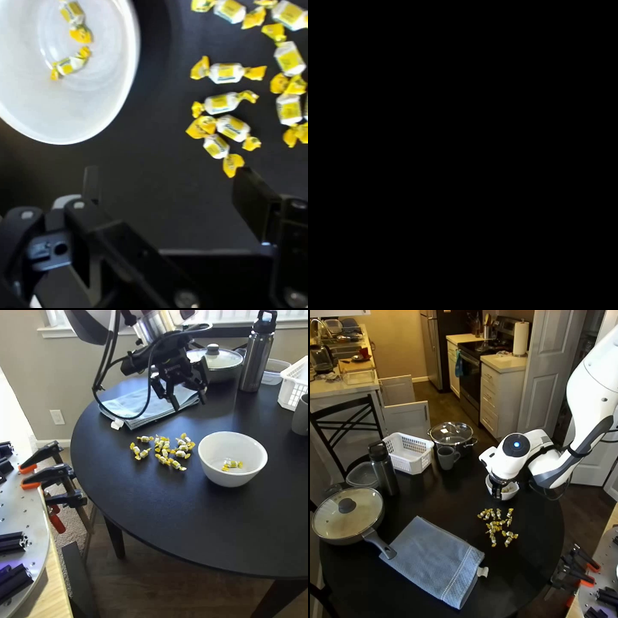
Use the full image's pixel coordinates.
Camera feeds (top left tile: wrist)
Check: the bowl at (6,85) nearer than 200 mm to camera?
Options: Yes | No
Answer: No
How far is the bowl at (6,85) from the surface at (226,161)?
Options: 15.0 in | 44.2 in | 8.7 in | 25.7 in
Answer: 8.7 in
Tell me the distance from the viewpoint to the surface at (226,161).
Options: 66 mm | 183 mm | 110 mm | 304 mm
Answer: 304 mm
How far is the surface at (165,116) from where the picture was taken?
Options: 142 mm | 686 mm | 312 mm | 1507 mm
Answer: 312 mm
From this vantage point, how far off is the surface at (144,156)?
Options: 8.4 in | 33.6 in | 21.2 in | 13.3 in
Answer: 13.3 in
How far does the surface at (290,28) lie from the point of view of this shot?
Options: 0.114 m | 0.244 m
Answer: 0.244 m
